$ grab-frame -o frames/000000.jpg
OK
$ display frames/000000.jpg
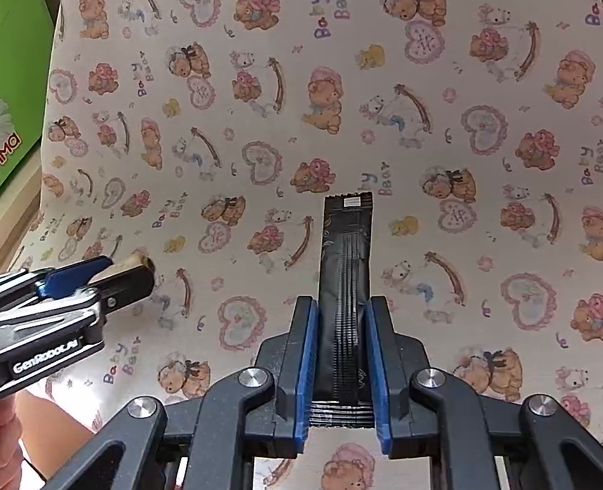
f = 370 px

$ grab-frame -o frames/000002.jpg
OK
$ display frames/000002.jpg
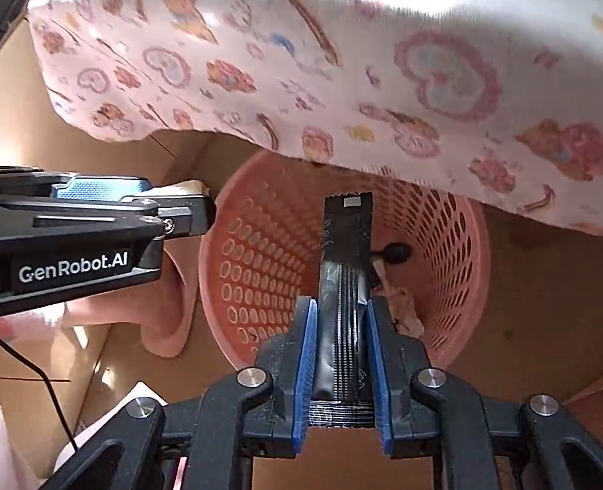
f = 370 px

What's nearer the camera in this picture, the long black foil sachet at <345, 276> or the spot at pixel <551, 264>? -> the long black foil sachet at <345, 276>
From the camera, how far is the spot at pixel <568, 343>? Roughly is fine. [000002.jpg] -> about 382mm
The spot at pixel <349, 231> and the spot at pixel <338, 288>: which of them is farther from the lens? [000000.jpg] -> the spot at pixel <349, 231>
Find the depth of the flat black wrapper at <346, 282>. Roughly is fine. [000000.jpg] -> about 130mm
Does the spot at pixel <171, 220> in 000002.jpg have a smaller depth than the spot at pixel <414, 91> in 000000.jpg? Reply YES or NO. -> YES
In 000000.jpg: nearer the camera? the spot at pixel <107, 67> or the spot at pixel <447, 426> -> the spot at pixel <447, 426>
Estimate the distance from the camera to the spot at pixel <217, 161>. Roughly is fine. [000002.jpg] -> about 604mm
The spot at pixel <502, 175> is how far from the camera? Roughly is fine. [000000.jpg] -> about 226mm
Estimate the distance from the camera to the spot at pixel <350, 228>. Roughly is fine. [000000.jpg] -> about 153mm
